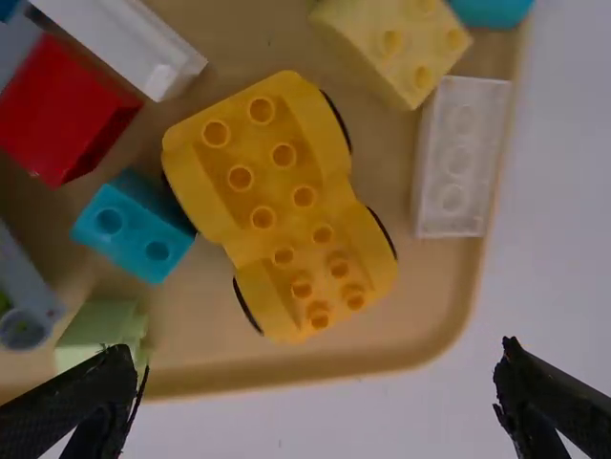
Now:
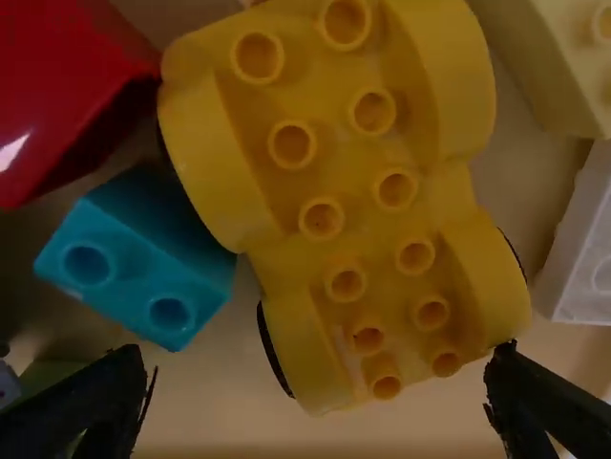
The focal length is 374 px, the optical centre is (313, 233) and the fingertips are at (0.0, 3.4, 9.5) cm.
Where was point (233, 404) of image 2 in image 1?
[219, 333]
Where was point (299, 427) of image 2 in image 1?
[269, 349]
